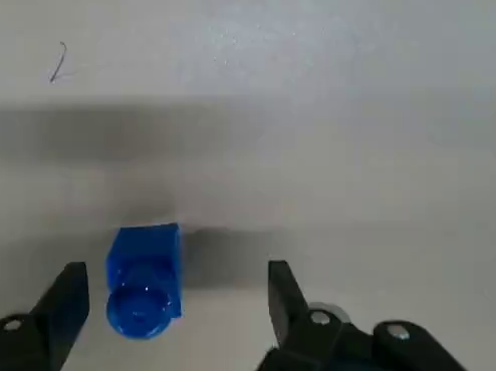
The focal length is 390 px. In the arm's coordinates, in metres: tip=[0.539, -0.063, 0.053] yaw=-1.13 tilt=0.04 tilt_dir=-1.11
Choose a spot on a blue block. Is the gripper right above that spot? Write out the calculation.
Blue block: at (143, 279)
Spot straight below the gripper: (181, 253)
Error right in the image ≈ -0.014 m
Error up in the image ≈ 0.000 m
Image right, in the arm's axes = (cos(yaw), sin(yaw)) = (cos(-1.13), sin(-1.13)) = (0.427, -0.904)
Image up, in the arm's axes = (-sin(yaw), cos(yaw)) = (0.904, 0.427)
Move = error right · image right + error up · image up = -0.014 · (0.427, -0.904) + 0.000 · (0.904, 0.427) = (-0.006, 0.013) m
Target = tip + move = (0.539, -0.063) + (-0.006, 0.013) = (0.533, -0.050) m
Distance to move = √((-0.006)² + 0.013²) = 0.014 m
Lined up (within 0.02 m)? 0.014 < 0.02, so yes
